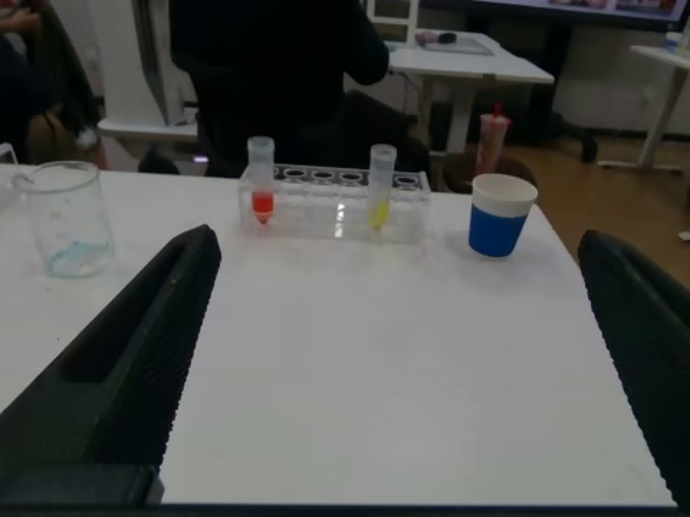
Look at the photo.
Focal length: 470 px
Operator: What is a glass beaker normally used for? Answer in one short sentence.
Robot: It is used for holding, mixing or heating liquids.
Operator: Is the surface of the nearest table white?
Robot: Yes, the nearest table has a white surface.
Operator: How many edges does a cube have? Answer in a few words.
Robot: Twelve edges
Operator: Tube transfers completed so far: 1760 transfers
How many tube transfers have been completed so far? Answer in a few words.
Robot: 1760 transfers
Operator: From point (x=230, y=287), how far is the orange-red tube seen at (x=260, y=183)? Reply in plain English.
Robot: Somewhere around 14.0 centimeters.
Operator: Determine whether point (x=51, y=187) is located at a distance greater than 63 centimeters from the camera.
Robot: no
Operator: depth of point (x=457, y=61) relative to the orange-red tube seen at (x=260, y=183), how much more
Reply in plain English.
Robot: I'd say 121.0 centimeters.
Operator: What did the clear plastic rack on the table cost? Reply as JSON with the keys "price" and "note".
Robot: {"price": null, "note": "The photo can't show what the rack cost."}
